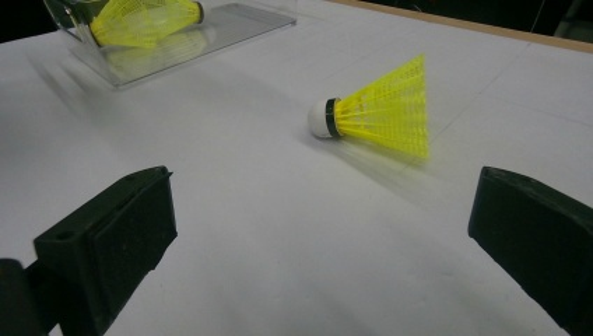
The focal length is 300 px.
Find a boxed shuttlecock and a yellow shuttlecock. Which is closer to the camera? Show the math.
Boxed shuttlecock: pixel (132, 38), depth ≈ 34.0 cm
Yellow shuttlecock: pixel (379, 115), depth ≈ 18.6 cm
Depths: 18.6 < 34.0
Closer: yellow shuttlecock
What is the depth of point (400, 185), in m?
0.184
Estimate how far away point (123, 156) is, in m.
0.213
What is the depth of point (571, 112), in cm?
23.3
